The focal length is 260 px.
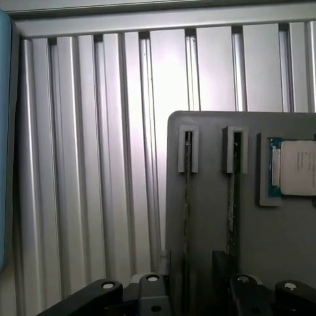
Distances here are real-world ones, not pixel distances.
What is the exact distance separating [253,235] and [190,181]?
0.07 meters

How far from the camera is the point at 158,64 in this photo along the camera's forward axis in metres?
0.22

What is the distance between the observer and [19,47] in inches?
9.18

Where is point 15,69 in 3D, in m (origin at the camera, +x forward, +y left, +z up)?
(0.218, 0.116, 0.073)

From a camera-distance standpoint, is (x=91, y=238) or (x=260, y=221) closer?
(x=260, y=221)

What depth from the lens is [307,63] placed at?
0.702ft

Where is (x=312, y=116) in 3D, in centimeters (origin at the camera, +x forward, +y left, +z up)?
(20.5, -12.6, 3.4)

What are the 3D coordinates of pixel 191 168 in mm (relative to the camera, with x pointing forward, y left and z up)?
(190, -25, -8)

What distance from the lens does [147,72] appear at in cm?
22.6

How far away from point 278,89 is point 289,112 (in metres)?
0.02

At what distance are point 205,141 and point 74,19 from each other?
156 mm

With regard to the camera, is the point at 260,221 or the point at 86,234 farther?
the point at 86,234

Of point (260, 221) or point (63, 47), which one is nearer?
point (260, 221)

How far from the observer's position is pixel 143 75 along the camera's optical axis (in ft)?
0.74

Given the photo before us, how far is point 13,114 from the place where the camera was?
8.40 inches

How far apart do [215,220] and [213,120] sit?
0.08 meters

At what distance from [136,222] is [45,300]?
10.6 centimetres

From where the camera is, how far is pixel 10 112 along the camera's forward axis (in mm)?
209

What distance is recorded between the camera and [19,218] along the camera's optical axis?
23.8 centimetres

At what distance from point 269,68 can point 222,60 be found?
0.132 feet

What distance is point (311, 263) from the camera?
20.3 centimetres
